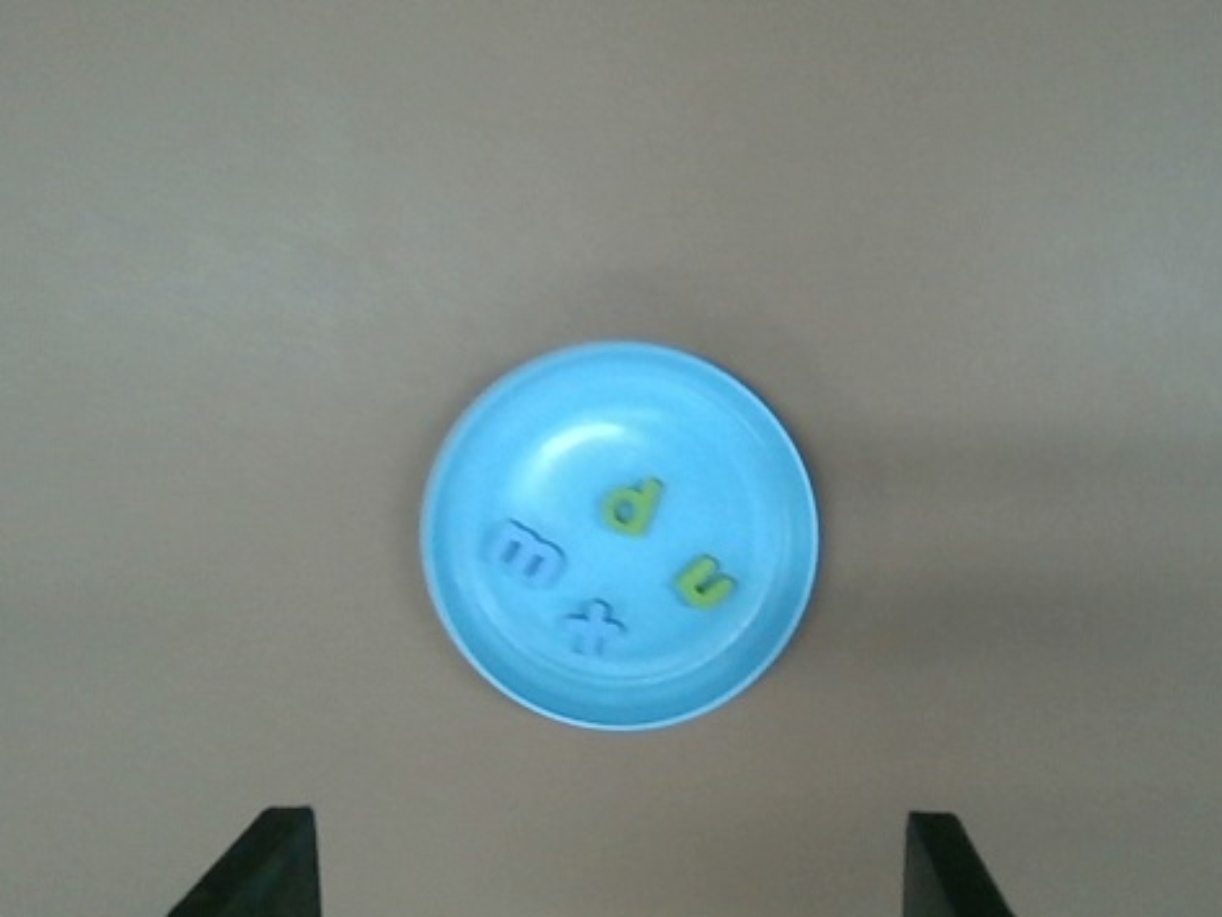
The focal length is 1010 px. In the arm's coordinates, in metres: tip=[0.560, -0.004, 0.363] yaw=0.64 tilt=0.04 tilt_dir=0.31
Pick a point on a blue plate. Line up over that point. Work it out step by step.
Blue plate: pixel (622, 529)
Going straight down, the gripper lands at: (629, 538)
Error right in the image ≈ -0.004 m
Error up in the image ≈ 0.005 m
Image right, in the arm's axes = (cos(yaw), sin(yaw)) = (cos(0.64), sin(0.64)) = (0.802, 0.597)
Image up, in the arm's axes = (-sin(yaw), cos(yaw)) = (-0.597, 0.802)
Move = error right × image right + error up × image up = -0.004 × (0.802, 0.597) + 0.005 × (-0.597, 0.802) = (-0.006, 0.002) m
New position = tip + move = (0.560, -0.004) + (-0.006, 0.002) = (0.554, -0.002) m
Length of the move = √((-0.006)² + 0.002²) = 0.006 m
Already lined up (within 0.02 m)? 0.006 < 0.02, so yes
